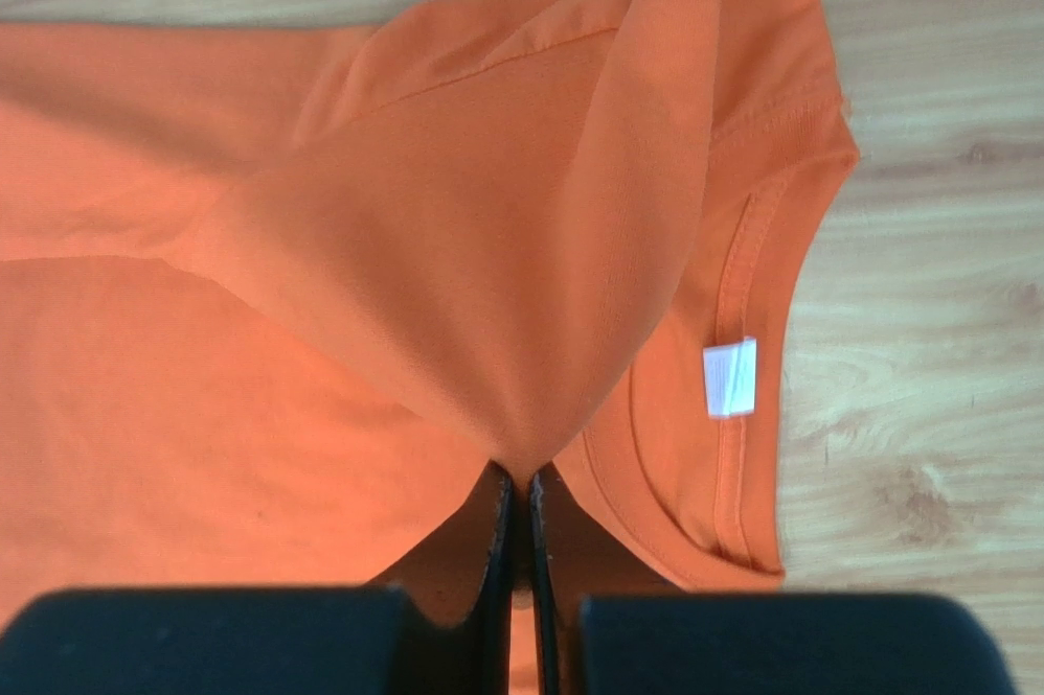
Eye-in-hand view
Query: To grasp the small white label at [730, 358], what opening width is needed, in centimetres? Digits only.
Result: 2.0
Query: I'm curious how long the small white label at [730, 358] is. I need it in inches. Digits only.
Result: 1.2
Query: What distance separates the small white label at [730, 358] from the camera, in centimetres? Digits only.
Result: 27.1
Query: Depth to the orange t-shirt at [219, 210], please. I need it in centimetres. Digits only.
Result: 26.2
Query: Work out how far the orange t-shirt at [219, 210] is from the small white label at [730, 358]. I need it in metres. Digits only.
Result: 0.210
